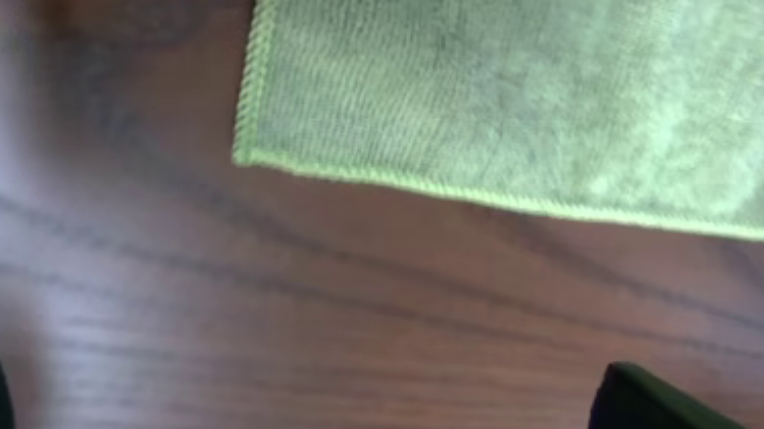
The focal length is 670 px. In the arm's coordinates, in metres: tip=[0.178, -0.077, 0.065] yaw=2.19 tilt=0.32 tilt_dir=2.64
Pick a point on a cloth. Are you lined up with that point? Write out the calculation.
Cloth: pixel (601, 9)
Spot straight below the gripper: (200, 198)
Error right in the picture ≈ 0.112 m
Error up in the picture ≈ 0.045 m
Picture right, in the arm's axes = (cos(yaw), sin(yaw)) = (cos(2.19), sin(2.19)) = (-0.580, 0.814)
Picture up, in the arm's axes = (-sin(yaw), cos(yaw)) = (-0.814, -0.580)
Move = error right × picture right + error up × picture up = 0.112 × (-0.580, 0.814) + 0.045 × (-0.814, -0.580) = (-0.102, 0.065) m
Goal = tip + move = (0.178, -0.077) + (-0.102, 0.065) = (0.076, -0.012) m
Length of the move = √((-0.102)² + 0.065²) = 0.121 m
Lined up (within 0.02 m)? 0.121 ≥ 0.02, so no
